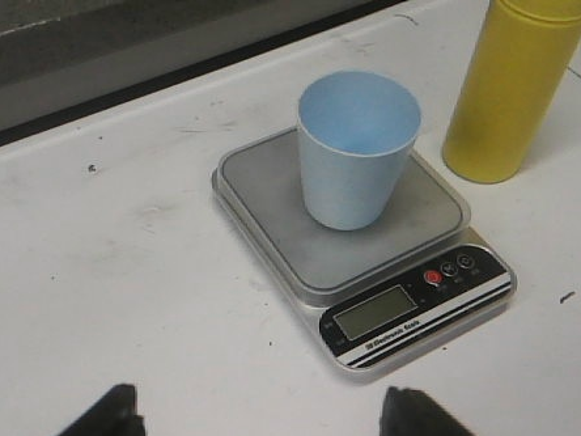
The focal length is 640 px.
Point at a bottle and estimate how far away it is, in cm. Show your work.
Location: (529, 38)
Opposite edges: (471, 62), (550, 99)
Size in the image = sqrt((550 - 471)**2 + (99 - 62)**2) = 87 px
Physical size ~ 6.1 cm
Depth = focal length * physical size / size in the image = 640 * 6.1 / 87 = 44.9 cm
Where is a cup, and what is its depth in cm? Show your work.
Location: (357, 117)
Opposite edges: (359, 71), (359, 227)
Size in the image = 227 - 71 = 156 px
Physical size ~ 9.9 cm
Depth = focal length * physical size / size in the image = 640 * 9.9 / 156 = 40.6 cm
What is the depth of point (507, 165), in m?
0.506
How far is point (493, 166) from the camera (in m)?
0.505
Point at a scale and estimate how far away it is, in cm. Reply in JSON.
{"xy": [384, 291], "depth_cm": 43.0}
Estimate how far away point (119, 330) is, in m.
0.434
